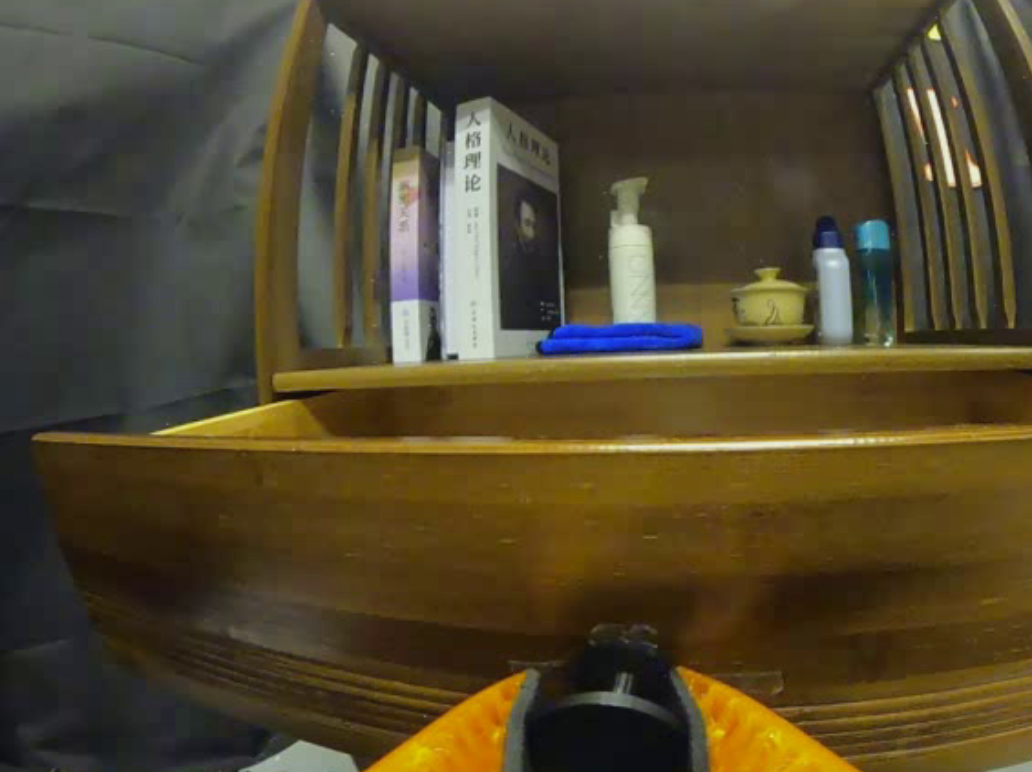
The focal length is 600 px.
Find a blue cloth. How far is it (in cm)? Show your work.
Position in the image: (572, 340)
Endpoints: (543, 340), (700, 335)
Size in pixels = sqrt((700 - 543)^2 + (340 - 335)^2) = 157 px
Physical size ≈ 14.3 cm
Distance = focal length * physical size / size in pixels = 600 * 14.3 / 157 = 54.6 cm
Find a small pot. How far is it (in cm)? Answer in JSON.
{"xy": [768, 303], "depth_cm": 53.7}
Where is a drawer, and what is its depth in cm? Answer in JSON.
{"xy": [970, 559], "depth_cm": 12.1}
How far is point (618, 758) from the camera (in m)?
0.105
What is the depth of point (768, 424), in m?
0.356
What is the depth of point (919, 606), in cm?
12.6
